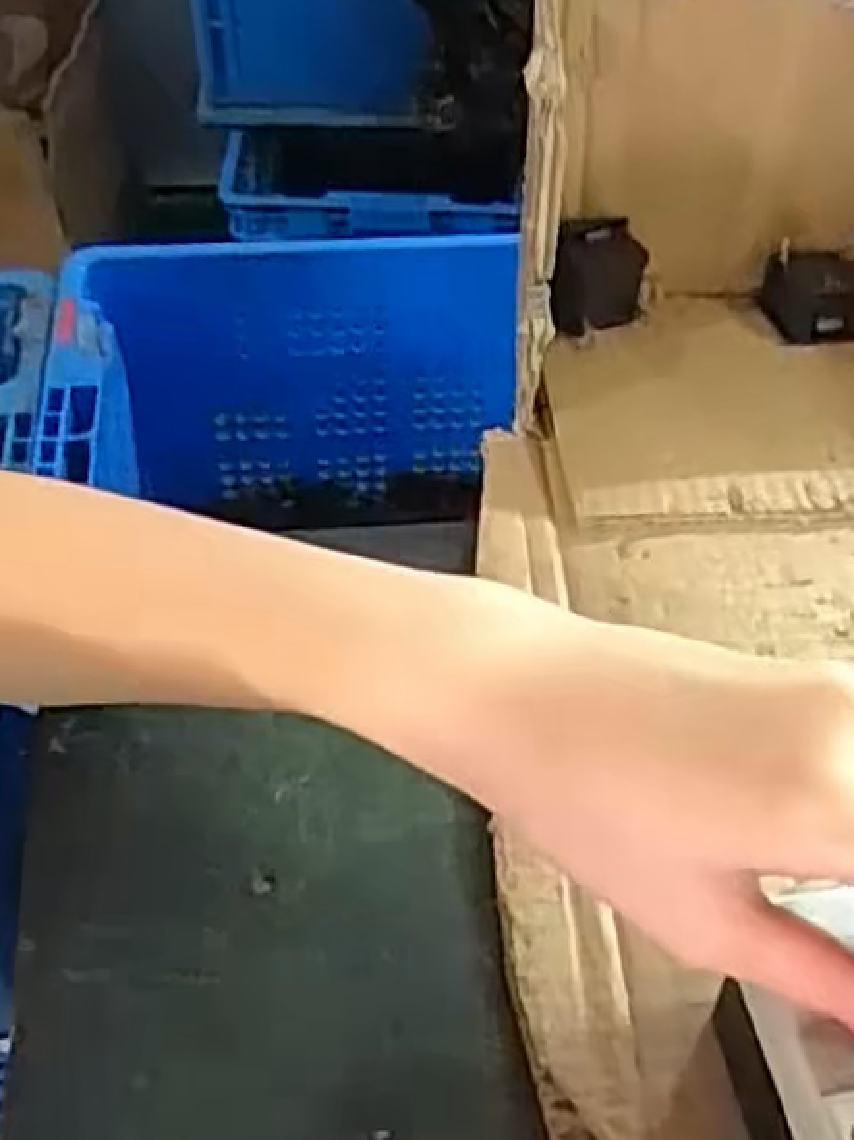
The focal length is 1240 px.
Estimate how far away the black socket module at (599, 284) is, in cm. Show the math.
Opposite edges: (583, 218), (583, 336)
Real size ~ 5.1 cm
Size in the image = 336 - 218 = 118 px
Depth = focal length * real size / size in the image = 1240 * 5.1 / 118 = 53.6 cm
